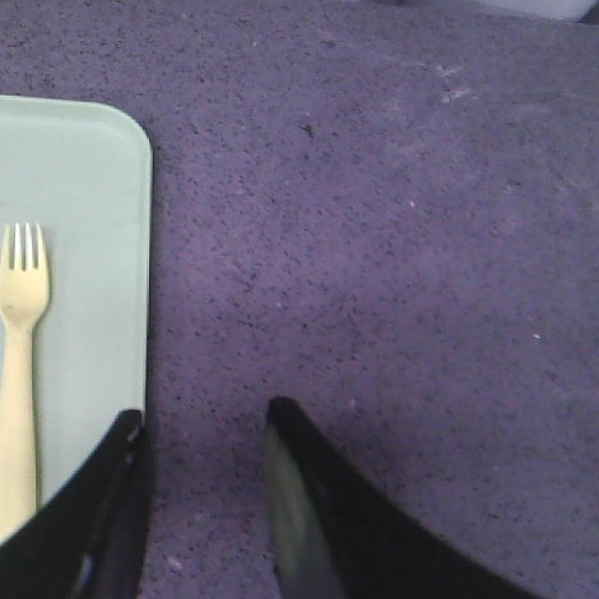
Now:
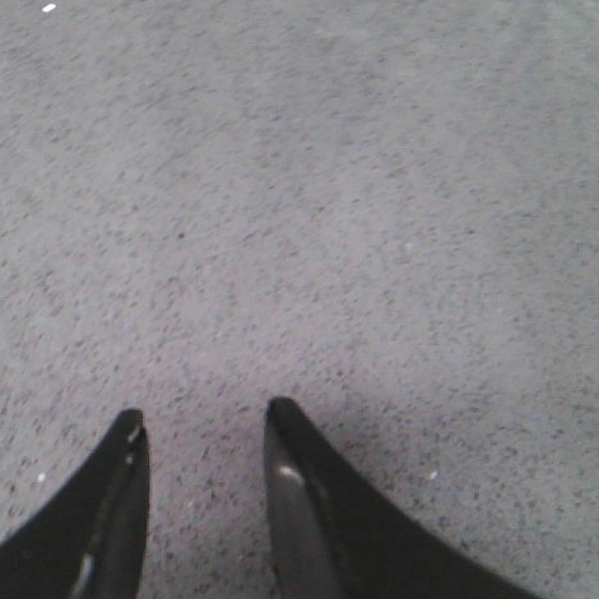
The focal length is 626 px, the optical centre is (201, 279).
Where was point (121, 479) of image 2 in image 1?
on the gripper
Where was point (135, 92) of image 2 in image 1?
hidden
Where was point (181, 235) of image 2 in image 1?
out of view
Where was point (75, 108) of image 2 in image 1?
hidden
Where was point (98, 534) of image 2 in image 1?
on the gripper
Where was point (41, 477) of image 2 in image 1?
out of view
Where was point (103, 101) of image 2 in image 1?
hidden
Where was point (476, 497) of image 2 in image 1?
out of view
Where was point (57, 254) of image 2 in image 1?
out of view
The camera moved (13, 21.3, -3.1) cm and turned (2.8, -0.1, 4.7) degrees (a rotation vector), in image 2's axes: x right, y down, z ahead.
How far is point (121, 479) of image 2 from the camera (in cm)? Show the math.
In image 1: it moves with the camera, so can't triangulate
Depth by eye ~ 8.6 cm
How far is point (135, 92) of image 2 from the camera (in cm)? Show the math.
In image 1: hidden, so can't triangulate
Depth by eye ~ 33.9 cm
